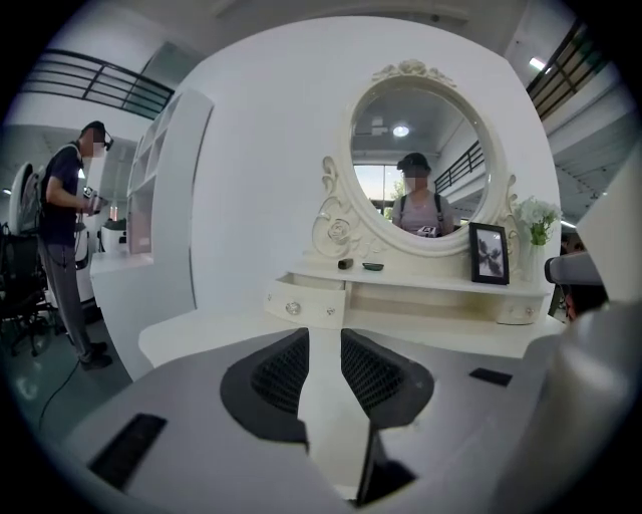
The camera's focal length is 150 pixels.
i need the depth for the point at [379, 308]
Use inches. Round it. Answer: about 14 in
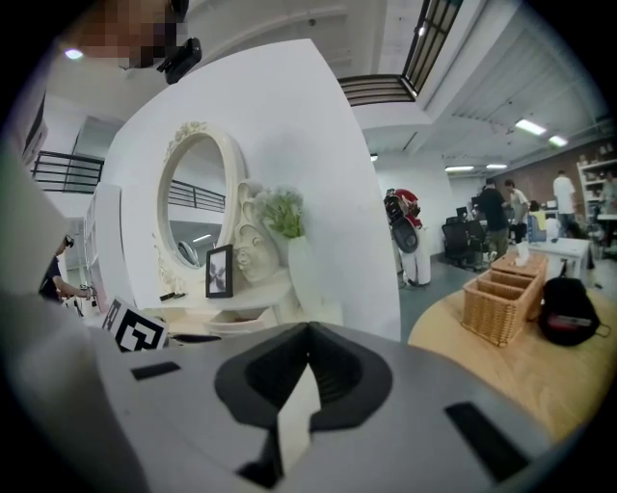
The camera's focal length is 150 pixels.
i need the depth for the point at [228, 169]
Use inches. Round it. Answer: about 16 in
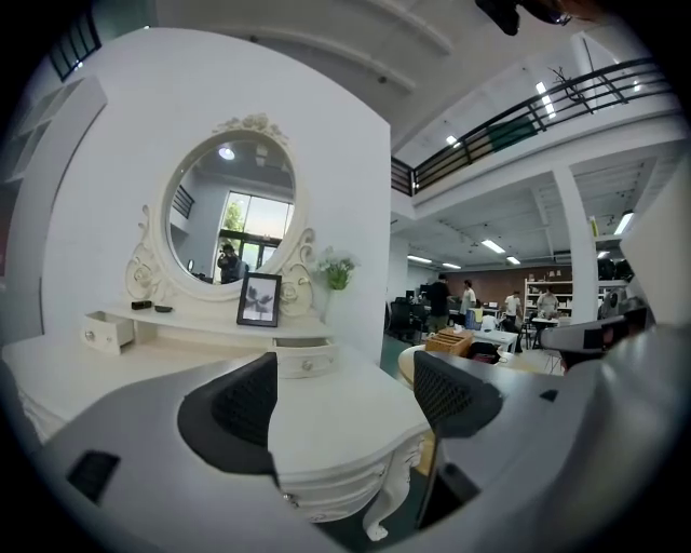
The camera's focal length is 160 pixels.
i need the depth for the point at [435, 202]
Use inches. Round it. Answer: about 100 in
